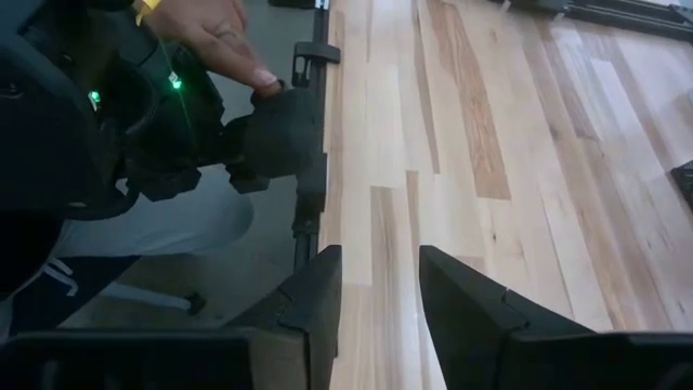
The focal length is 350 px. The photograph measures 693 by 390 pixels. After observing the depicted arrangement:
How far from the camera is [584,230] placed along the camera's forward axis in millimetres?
423

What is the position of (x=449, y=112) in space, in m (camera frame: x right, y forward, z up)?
(0.137, 0.472, 0.113)

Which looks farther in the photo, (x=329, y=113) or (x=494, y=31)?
(x=494, y=31)

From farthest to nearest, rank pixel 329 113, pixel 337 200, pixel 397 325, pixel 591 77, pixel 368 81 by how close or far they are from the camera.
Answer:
pixel 591 77 → pixel 368 81 → pixel 329 113 → pixel 337 200 → pixel 397 325

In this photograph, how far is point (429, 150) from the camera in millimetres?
434

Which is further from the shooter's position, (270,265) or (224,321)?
(270,265)

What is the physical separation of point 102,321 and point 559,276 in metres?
1.188

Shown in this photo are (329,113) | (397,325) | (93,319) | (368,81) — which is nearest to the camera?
(397,325)

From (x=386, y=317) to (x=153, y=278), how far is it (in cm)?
102.9

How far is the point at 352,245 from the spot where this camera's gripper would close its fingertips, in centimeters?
24.8

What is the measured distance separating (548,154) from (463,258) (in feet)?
0.707

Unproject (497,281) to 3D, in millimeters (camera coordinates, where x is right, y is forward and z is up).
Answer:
(158, 369, -89)

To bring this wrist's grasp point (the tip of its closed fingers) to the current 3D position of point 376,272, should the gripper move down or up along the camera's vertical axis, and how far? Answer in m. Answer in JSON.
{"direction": "down", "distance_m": 0.056}

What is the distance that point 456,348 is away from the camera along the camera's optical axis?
0.260 ft

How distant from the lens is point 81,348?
1.39 inches

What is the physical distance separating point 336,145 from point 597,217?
339mm

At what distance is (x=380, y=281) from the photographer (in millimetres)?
343

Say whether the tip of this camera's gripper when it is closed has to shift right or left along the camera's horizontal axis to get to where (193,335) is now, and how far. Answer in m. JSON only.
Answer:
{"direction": "left", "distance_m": 0.026}

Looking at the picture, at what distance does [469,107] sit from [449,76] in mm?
59

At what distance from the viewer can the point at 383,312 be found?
0.329 meters

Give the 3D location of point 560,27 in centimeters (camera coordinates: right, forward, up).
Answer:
(38.4, 62.8, 30.5)

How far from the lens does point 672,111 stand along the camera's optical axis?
0.575 metres

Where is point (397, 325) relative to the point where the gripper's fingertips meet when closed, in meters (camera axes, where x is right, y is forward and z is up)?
(0.036, 0.217, -0.101)

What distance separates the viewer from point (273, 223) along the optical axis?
1.258 m

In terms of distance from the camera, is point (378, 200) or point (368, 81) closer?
point (378, 200)

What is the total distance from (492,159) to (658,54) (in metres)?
0.497

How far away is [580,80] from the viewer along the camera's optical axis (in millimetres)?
565
